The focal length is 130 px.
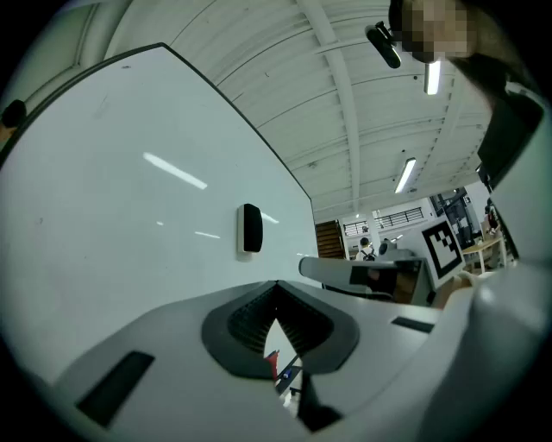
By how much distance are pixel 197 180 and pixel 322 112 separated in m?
1.94

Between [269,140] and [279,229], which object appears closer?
[279,229]

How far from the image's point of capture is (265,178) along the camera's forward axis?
1.561 ft

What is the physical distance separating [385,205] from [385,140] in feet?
8.88

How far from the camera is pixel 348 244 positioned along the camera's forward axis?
14.921 feet

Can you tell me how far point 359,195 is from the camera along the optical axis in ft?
10.79

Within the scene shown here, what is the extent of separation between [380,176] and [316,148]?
74.29 inches

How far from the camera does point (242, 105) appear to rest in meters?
1.26

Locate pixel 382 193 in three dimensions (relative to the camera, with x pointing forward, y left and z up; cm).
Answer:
(313.1, -305.5, 76.0)

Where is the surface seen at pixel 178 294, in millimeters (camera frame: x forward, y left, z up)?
(155, 150, -115)

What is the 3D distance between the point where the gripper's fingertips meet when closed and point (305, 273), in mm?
24

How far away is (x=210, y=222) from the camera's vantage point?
0.24m

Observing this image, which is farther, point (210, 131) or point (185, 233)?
point (210, 131)

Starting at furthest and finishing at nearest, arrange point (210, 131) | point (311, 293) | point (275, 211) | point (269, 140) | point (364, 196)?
point (364, 196) > point (269, 140) > point (275, 211) > point (210, 131) > point (311, 293)

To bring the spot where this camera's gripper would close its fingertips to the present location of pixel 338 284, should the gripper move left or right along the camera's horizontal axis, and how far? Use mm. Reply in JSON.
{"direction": "right", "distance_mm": 48}

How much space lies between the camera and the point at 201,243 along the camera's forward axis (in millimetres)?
213

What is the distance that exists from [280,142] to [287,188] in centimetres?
158.5

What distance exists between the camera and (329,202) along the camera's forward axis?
3.68 metres

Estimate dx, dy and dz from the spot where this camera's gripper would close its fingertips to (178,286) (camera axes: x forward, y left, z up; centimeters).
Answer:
(5.0, 15.8, -4.8)

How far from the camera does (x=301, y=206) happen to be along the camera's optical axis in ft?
2.65

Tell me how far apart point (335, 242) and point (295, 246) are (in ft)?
15.45

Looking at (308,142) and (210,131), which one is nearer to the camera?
(210,131)

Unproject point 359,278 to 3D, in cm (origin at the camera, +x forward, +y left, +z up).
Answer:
(10.0, -7.4, -5.2)

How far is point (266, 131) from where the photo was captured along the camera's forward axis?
5.419ft

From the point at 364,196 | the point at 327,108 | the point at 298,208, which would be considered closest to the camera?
the point at 298,208

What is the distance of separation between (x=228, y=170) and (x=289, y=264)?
39.1 centimetres

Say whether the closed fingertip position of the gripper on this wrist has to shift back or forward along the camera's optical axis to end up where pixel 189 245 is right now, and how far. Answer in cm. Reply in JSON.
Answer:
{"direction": "forward", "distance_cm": 8.3}
